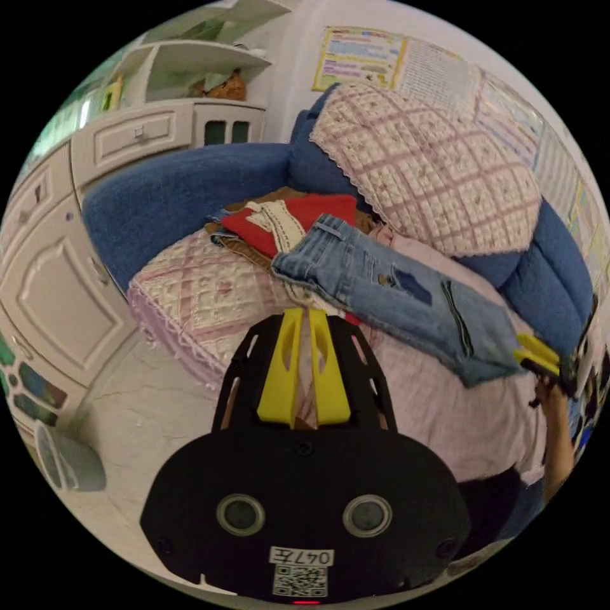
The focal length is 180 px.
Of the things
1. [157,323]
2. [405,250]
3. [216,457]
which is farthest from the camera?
[405,250]

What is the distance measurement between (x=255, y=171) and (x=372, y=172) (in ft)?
1.421

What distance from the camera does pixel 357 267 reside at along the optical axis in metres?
0.385

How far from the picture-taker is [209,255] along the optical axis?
1.290 ft

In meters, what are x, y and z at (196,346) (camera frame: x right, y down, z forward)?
(-0.199, 0.064, 0.280)

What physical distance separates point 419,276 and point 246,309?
1.540ft

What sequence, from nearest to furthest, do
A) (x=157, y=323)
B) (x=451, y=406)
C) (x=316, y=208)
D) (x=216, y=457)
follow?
(x=216, y=457) < (x=451, y=406) < (x=157, y=323) < (x=316, y=208)

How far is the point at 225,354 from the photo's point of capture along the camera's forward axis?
0.278m

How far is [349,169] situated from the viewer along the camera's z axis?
0.554 m

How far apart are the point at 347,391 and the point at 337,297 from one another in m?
0.225

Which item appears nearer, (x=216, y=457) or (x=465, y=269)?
(x=216, y=457)

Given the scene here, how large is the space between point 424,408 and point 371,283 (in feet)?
0.790

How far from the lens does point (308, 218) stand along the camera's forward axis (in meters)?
0.443

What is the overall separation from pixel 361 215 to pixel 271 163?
1.355 ft

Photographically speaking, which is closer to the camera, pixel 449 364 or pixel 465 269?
pixel 449 364

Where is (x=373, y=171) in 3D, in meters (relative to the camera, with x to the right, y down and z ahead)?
(0.249, -0.521, 0.528)

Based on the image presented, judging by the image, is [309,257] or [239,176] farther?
[239,176]

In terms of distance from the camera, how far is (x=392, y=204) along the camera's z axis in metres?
0.564

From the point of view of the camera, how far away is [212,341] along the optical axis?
0.286 m

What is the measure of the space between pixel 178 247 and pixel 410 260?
26.40 inches

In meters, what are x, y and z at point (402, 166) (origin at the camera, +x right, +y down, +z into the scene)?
(0.354, -0.537, 0.484)

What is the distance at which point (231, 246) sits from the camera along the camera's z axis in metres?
0.406

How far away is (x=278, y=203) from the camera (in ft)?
1.496
